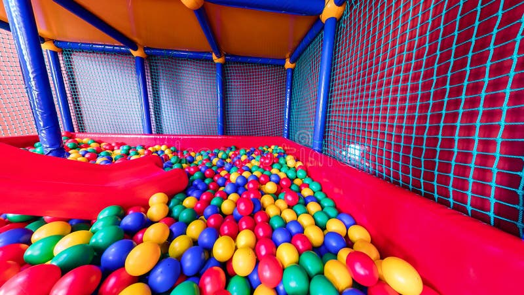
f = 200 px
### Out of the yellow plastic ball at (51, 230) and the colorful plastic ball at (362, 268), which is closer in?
colorful plastic ball

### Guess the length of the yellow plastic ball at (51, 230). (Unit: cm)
7.7

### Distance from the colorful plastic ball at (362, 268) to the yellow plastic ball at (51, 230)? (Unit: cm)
55.9

